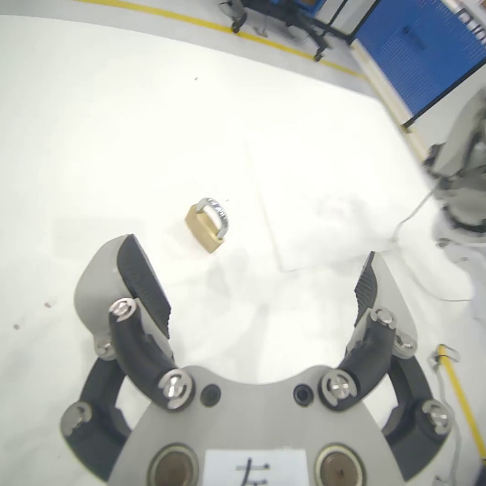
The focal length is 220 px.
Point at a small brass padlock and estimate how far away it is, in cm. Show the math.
Pixel: (204, 227)
Opposite edges: (194, 204), (223, 240)
Size in pixels = √((223 - 194)² + (240 - 204)²) = 46 px
Physical size ≈ 4.3 cm
Depth = focal length × physical size / size in pixels = 220 × 4.3 / 46 = 20.6 cm
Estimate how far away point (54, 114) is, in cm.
19.9
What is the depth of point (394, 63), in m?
2.509
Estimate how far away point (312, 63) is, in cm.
203.2
